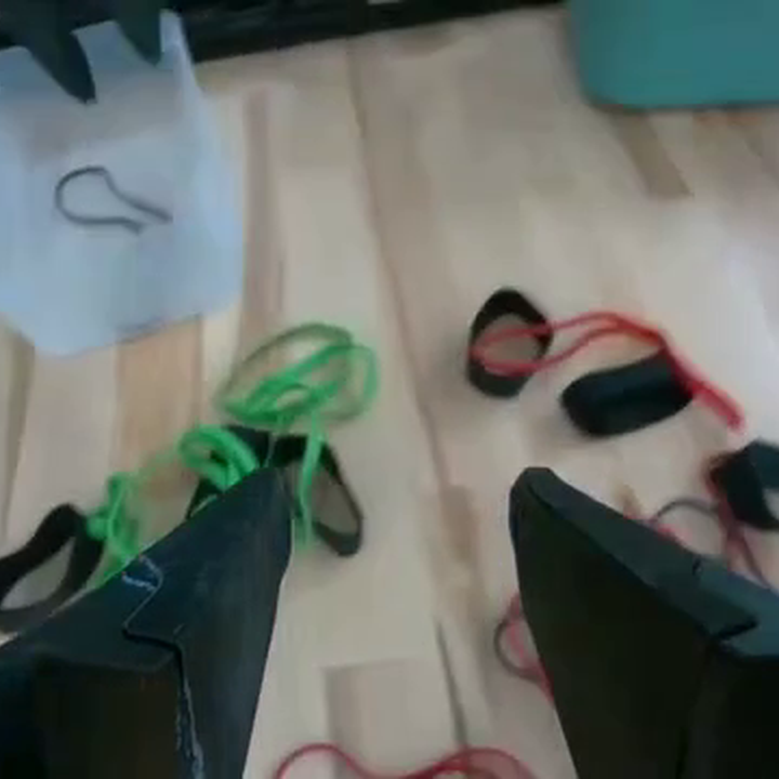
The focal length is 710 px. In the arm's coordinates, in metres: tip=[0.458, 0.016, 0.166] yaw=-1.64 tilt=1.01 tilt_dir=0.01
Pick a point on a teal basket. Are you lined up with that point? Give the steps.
Teal basket: pixel (671, 53)
Spot straight below the gripper: (434, 728)
Offset right in the image ≈ 0.150 m
Offset up in the image ≈ 0.310 m
Image right, in the arm's axes = (cos(yaw), sin(yaw)) = (cos(-1.64), sin(-1.64)) = (-0.069, -0.998)
Image up, in the arm's axes = (-sin(yaw), cos(yaw)) = (0.998, -0.069)
Move = offset right * image right + offset up * image up = 0.150 * (-0.069, -0.998) + 0.310 * (0.998, -0.069) = (0.299, -0.171) m
New position = tip + move = (0.458, 0.016) + (0.299, -0.171) = (0.757, -0.155) m
Distance to move = sqrt(0.299^2 + (-0.171)^2) = 0.344 m
Lined up (within 0.02 m)? 0.344 >= 0.02, so no
